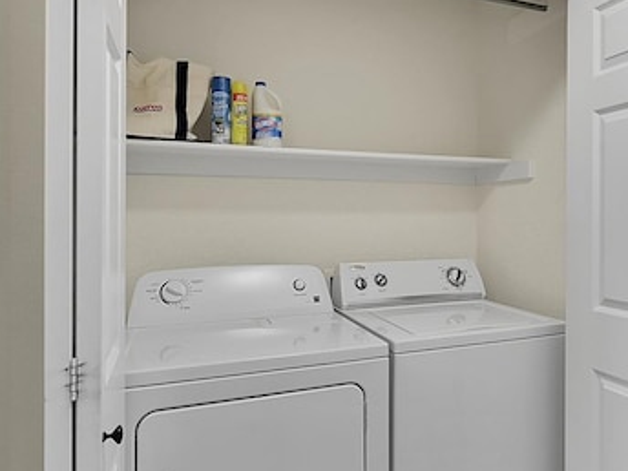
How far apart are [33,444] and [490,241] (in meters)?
1.93

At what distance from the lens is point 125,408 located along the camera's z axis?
1.41 meters

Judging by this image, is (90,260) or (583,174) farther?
(583,174)

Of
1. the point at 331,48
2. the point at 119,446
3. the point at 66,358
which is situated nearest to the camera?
the point at 66,358

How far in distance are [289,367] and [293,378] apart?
0.03m

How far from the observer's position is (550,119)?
80.7 inches

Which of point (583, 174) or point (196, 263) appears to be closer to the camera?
point (583, 174)

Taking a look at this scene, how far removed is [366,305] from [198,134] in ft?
3.19

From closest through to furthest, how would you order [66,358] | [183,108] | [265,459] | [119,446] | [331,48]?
[66,358] < [119,446] < [265,459] < [183,108] < [331,48]

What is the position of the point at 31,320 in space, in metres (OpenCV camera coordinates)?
(-0.65, 0.20, 1.36)

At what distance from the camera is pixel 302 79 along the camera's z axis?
2360 mm

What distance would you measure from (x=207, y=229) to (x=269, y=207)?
267mm

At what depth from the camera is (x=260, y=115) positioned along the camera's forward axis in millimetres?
2135

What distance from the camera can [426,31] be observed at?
2.55m

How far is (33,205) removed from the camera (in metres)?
1.36

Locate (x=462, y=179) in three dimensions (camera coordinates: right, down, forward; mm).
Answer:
(740, -276, 2570)

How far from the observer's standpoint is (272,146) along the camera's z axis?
81.8 inches

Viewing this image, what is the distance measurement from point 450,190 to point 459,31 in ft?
2.65

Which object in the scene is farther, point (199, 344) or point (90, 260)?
point (199, 344)

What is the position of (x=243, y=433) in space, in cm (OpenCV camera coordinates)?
(-18, 54, 152)

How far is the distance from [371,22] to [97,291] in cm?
194

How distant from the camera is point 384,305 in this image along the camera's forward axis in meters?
2.29

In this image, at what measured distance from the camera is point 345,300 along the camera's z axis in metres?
2.21
